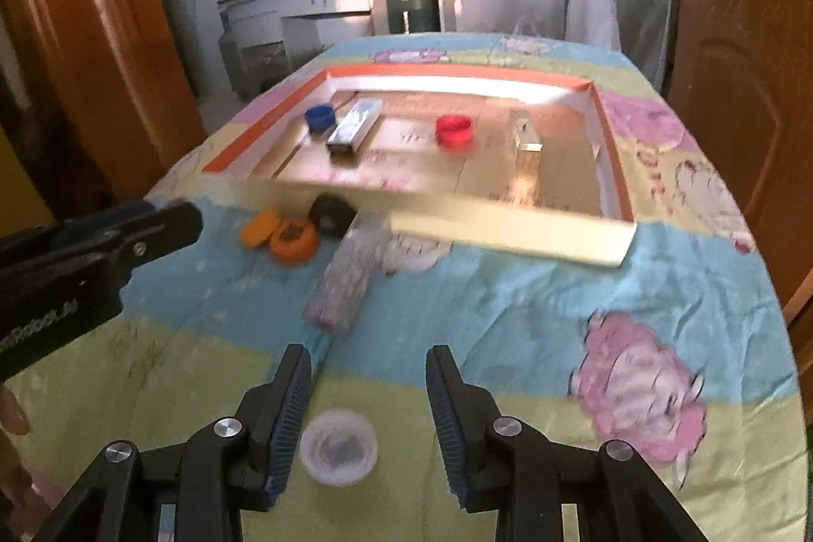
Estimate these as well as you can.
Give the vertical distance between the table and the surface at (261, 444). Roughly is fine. About 81 mm
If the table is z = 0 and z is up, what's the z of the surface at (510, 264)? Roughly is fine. About 0 mm
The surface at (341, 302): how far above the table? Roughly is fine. About 15 mm
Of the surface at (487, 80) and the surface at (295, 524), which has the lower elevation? The surface at (295, 524)
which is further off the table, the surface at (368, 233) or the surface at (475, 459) The surface at (475, 459)
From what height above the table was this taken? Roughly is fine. About 156 mm
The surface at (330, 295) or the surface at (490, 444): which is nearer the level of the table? The surface at (330, 295)
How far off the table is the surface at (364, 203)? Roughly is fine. About 21 mm
